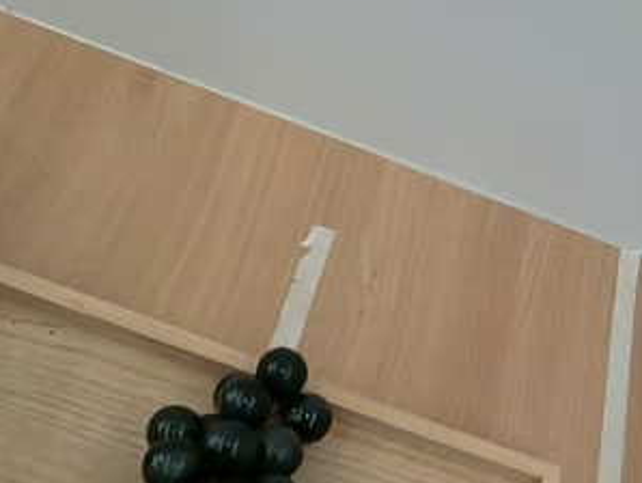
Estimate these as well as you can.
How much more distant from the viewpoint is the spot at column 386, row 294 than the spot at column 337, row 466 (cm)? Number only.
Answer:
6.4
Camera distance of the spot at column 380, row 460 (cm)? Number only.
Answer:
34.9
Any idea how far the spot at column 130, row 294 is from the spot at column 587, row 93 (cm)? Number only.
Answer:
22.7
